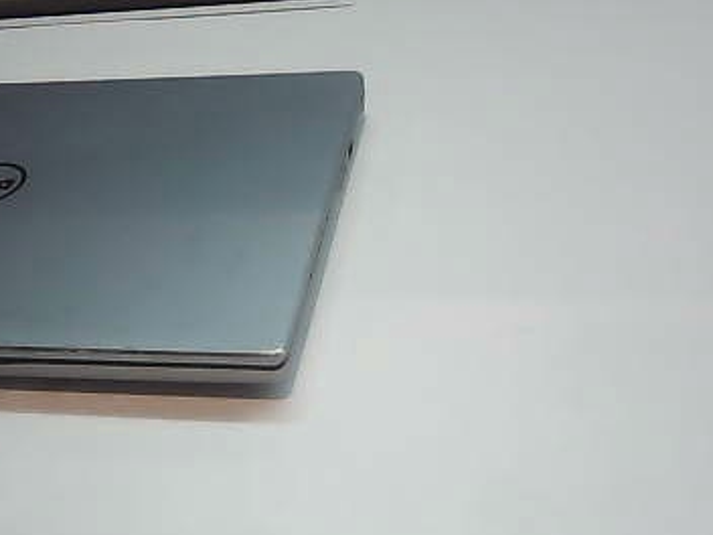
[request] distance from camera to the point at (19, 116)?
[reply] 47.2 centimetres.
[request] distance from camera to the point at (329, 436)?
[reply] 29.1 centimetres.
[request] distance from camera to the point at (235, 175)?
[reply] 39.9 centimetres.
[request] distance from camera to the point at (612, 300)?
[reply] 33.9 centimetres.
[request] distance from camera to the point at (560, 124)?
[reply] 45.7 centimetres.
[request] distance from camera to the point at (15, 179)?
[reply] 41.3 centimetres.
